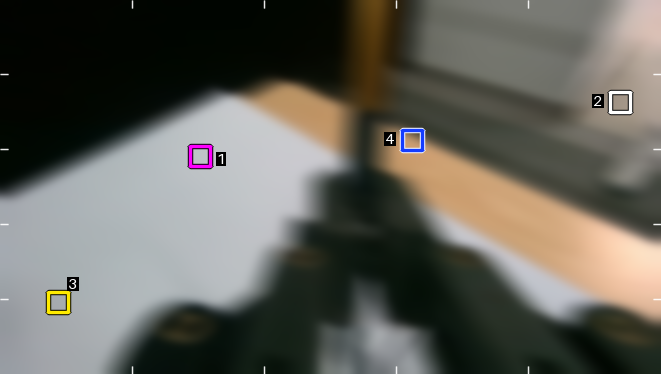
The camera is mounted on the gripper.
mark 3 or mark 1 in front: mark 3
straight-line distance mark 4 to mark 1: 24 centimetres
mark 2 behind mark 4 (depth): 107 centimetres
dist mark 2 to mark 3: 192 centimetres
